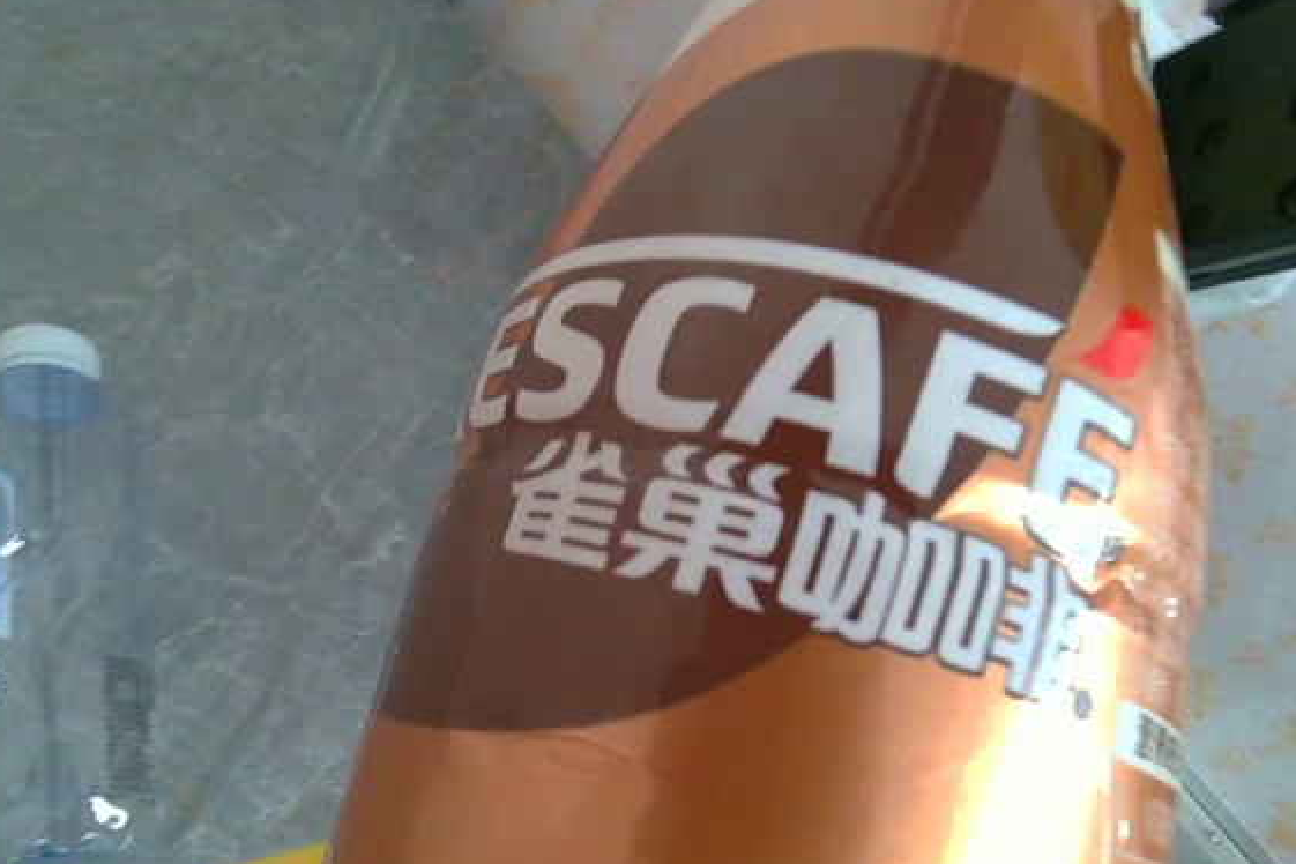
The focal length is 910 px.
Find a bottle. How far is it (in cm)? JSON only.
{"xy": [765, 784], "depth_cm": 5.2}
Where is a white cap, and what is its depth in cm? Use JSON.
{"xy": [38, 345], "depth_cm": 29.8}
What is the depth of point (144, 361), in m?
0.366
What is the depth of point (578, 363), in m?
0.063
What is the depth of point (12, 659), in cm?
24.3
